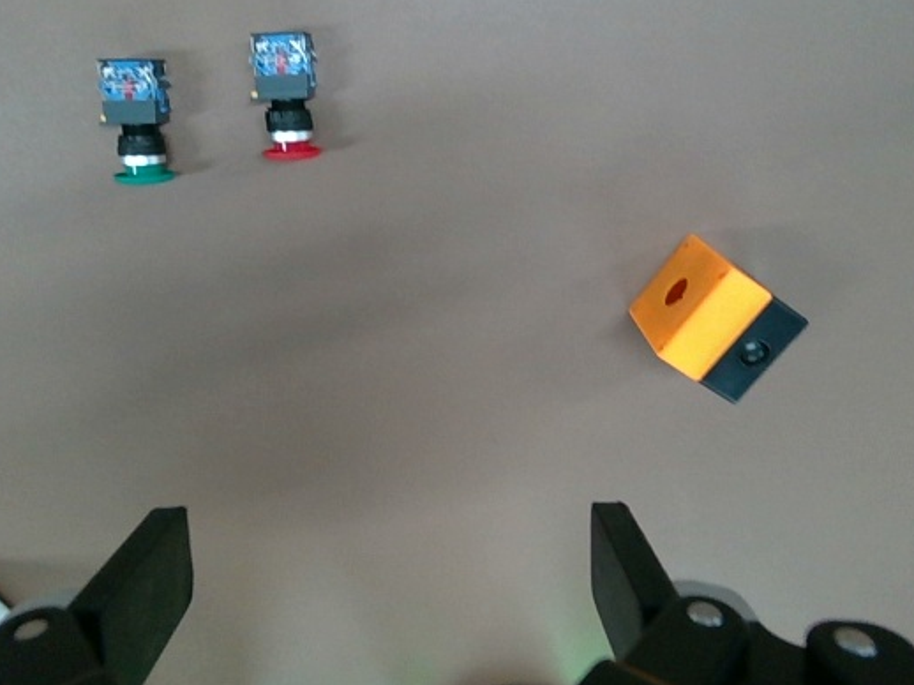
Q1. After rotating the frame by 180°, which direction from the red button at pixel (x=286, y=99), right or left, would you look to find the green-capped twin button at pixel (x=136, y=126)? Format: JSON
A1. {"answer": "right"}

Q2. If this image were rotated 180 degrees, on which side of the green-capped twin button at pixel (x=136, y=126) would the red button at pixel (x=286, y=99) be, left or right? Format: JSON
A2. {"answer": "left"}

